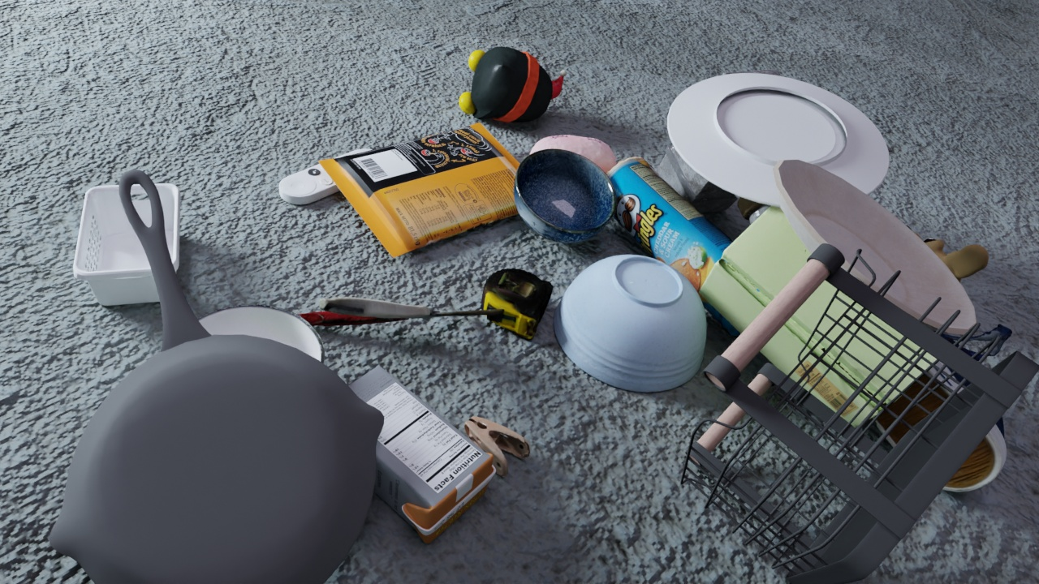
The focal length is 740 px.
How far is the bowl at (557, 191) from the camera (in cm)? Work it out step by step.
Endpoints: (513, 194), (614, 194)
Real size ≈ 11.1 cm
Apparent size = 614 - 513 = 101 px
Depth = focal length * real size / apparent size = 740 * 11.1 / 101 = 81.3 cm
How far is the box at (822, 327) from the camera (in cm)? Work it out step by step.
Endpoints: (731, 243), (894, 400)
Real size ≈ 19.7 cm
Apparent size = sqrt((894 - 731)^2 + (400 - 243)^2) = 226 px
Depth = focal length * real size / apparent size = 740 * 19.7 / 226 = 64.5 cm
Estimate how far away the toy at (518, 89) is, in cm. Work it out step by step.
Endpoints: (461, 94), (559, 94)
Real size ≈ 12.9 cm
Apparent size = 559 - 461 = 98 px
Depth = focal length * real size / apparent size = 740 * 12.9 / 98 = 97.4 cm
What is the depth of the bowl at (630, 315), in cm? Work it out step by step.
Endpoints: (554, 323), (706, 323)
Real size ≈ 14.6 cm
Apparent size = 706 - 554 = 152 px
Depth = focal length * real size / apparent size = 740 * 14.6 / 152 = 71.1 cm
